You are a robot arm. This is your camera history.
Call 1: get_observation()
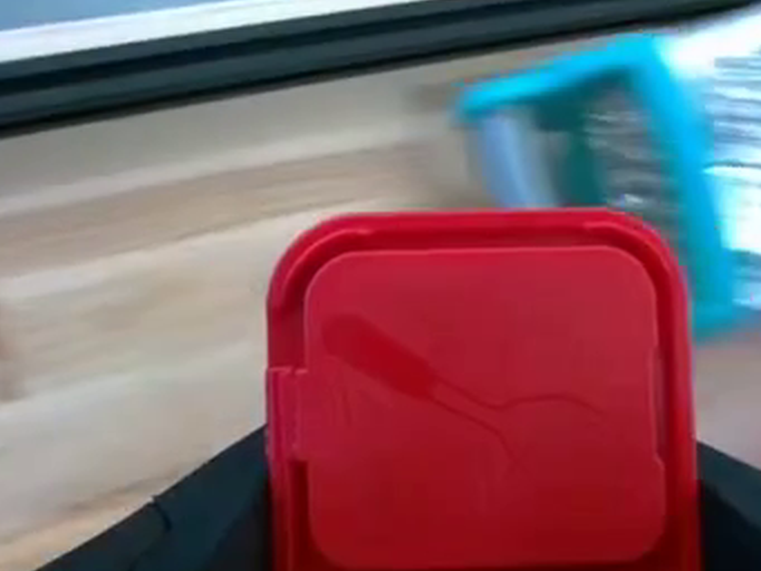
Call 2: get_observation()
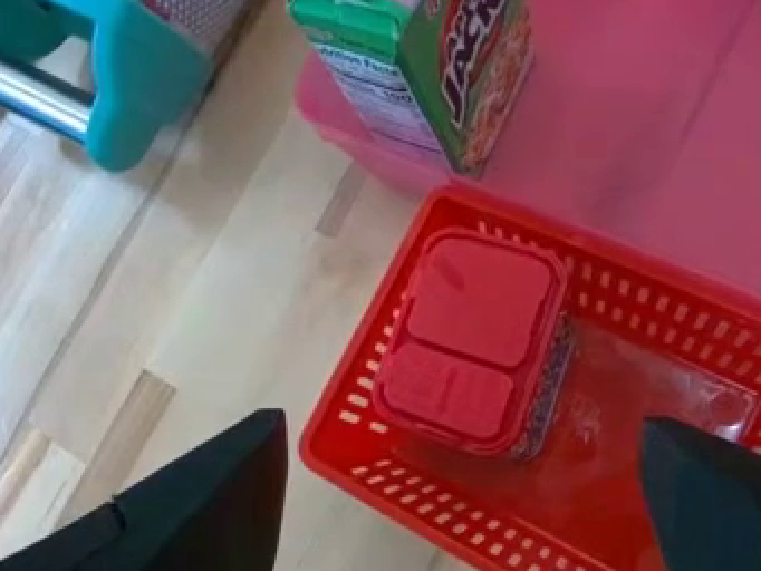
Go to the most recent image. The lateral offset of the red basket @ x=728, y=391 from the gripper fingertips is 0.114 m to the right.
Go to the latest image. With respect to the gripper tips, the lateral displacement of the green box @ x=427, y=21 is 0.002 m to the left.
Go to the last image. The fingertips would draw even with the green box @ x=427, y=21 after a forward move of 0.144 m.
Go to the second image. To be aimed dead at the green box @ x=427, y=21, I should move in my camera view up.
